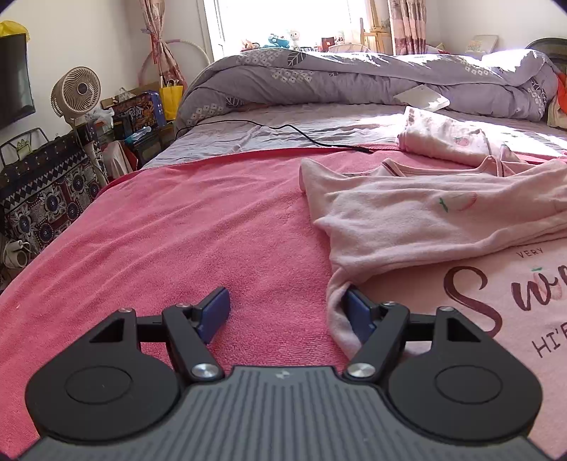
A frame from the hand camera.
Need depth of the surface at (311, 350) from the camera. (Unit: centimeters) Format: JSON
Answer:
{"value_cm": 12.3}
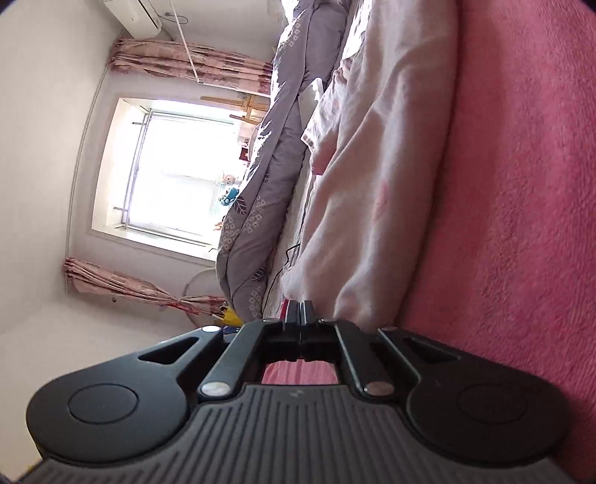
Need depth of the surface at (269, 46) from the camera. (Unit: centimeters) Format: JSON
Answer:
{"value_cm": 214.1}
